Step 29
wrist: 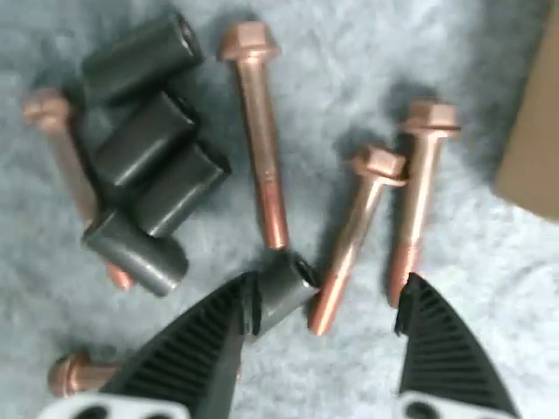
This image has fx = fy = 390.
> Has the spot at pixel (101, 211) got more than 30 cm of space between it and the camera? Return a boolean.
false
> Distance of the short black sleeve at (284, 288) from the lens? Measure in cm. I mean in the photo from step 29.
~13.7 cm
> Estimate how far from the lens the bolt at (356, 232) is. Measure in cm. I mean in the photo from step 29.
~13.5 cm
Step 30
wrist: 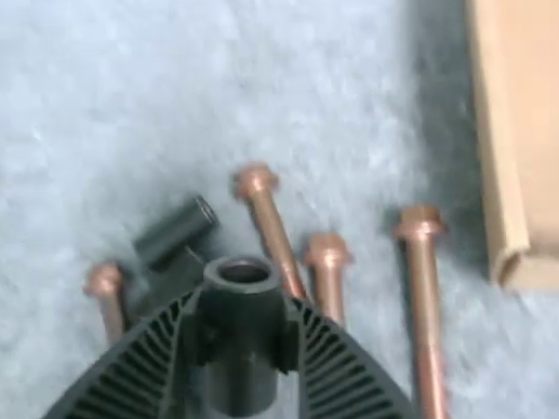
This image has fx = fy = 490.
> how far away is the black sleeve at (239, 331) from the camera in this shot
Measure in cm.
~11.7 cm
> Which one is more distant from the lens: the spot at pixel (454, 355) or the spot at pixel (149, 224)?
the spot at pixel (149, 224)
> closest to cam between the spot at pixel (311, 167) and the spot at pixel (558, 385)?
the spot at pixel (558, 385)
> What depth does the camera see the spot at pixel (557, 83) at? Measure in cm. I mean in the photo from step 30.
~18.9 cm
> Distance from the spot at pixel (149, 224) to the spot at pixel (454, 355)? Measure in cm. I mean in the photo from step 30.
~13.7 cm
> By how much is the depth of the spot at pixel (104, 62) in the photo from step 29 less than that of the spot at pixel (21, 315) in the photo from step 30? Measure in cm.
10.3 cm
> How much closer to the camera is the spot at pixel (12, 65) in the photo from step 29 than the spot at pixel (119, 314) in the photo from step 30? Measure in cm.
6.4 cm
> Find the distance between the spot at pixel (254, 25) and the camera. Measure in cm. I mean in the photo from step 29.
~11.7 cm
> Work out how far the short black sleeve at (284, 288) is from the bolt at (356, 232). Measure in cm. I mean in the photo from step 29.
~3.2 cm
